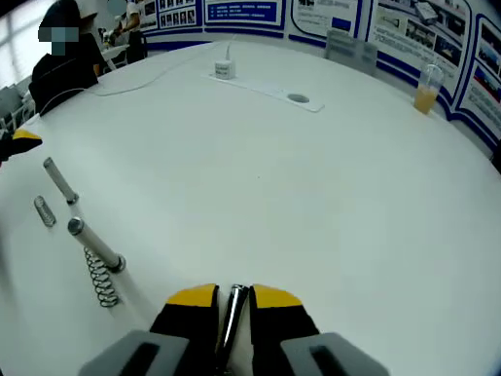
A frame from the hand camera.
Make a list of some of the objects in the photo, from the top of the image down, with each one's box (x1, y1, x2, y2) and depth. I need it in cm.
- gray chair: [324, 29, 377, 77], 113.8 cm
- white power adapter: [215, 43, 235, 80], 36.8 cm
- white power strip: [204, 74, 325, 113], 33.1 cm
- metal spring: [84, 247, 119, 308], 11.3 cm

